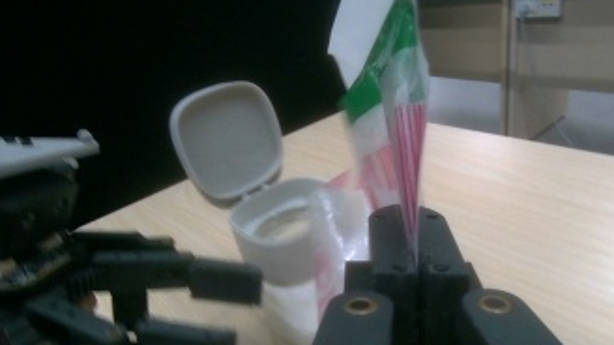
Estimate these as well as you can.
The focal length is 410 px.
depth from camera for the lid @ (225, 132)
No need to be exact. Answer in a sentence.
Looking through the camera, the lid @ (225, 132) is about 11 in away.
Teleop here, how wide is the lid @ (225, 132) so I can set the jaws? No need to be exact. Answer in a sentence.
Measured across, the lid @ (225, 132) comes to 3 in.
